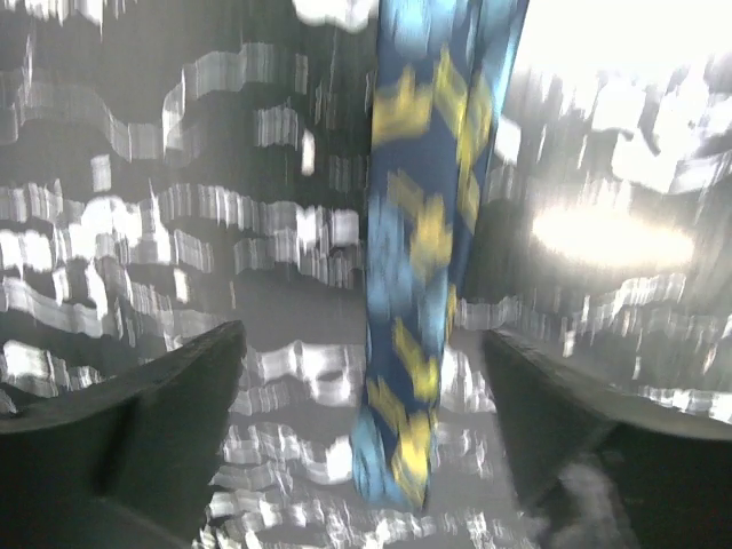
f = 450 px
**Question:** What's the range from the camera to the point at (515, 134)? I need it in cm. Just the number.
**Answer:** 15.8

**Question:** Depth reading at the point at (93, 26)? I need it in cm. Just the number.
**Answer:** 16.9

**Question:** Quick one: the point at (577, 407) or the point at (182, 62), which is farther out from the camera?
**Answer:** point at (182, 62)

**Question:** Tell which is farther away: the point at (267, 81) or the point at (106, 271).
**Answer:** point at (106, 271)

